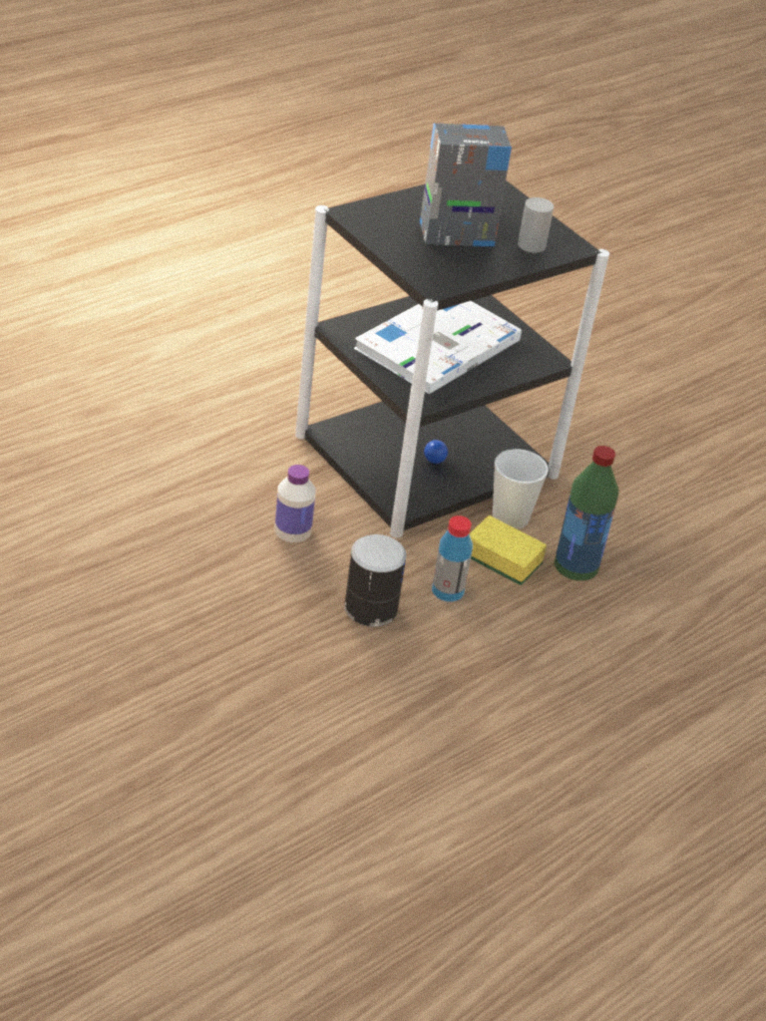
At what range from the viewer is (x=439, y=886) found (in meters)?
1.868

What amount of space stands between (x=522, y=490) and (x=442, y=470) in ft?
0.558

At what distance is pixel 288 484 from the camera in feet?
7.386

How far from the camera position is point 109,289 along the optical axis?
9.002 feet

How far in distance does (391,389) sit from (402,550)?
0.251 meters

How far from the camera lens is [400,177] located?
3.154 m

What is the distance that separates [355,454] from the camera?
244.4 cm

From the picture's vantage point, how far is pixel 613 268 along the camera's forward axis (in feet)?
9.768

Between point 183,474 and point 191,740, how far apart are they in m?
0.523

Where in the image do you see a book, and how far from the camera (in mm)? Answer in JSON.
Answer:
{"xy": [452, 342], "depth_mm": 2328}

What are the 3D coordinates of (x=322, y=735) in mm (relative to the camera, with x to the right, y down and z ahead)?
(-76, 285, 2027)

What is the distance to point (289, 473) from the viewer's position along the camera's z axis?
2.244 metres

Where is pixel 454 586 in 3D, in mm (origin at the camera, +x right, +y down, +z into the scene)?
(99, 106, 2222)

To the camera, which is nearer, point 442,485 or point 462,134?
point 462,134

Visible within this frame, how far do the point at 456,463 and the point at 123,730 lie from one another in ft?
2.364

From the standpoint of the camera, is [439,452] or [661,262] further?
[661,262]

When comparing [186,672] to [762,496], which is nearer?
[186,672]

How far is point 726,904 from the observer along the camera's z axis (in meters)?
1.892

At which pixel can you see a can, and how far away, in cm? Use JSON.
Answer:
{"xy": [374, 580], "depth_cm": 212.4}
